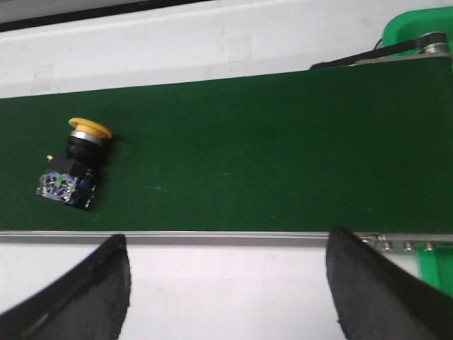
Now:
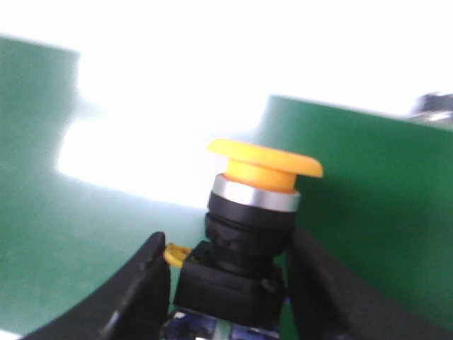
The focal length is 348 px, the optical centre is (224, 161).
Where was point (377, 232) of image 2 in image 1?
[286, 130]
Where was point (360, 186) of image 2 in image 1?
[272, 110]
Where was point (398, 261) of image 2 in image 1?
[300, 140]
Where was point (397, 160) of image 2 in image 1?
[288, 93]
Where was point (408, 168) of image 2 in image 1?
[294, 95]
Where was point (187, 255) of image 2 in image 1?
on the gripper
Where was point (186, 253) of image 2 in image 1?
on the gripper
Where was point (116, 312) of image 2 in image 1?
on the gripper
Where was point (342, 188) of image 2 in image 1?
[262, 113]
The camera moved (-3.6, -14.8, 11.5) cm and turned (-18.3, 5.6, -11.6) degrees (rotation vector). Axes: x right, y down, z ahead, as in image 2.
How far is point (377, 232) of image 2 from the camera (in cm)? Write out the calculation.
Match in image 1: (286, 130)
Lens distortion: small
With the camera's turn undone = (286, 130) rotated by (18.3, -5.6, 11.6) degrees = (272, 24)
Parallax in y = 24 - 232 = -208 px
Pixels from centre = 24 - 161 = -137 px
Depth = (focal length * move down - pixels from centre * move ahead) / parallax = (348 * (-14.8) - (-137) * 11.5) / (-208) = (-5150.4 - (-1575.5)) / (-208) = -3574.9 / (-208) = 17.2 cm
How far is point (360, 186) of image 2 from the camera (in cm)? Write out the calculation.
Match in image 1: (272, 110)
Lens distortion: small
With the camera's turn undone = (272, 110) rotated by (18.3, -5.6, 11.6) degrees = (263, -3)
Parallax in y = -3 - 186 = -189 px
Pixels from centre = -3 - 161 = -164 px
Depth = (focal length * move down - pixels from centre * move ahead) / parallax = (348 * (-14.8) - (-164) * 11.5) / (-189) = (-5150.4 - (-1886)) / (-189) = -3264.4 / (-189) = 17.3 cm
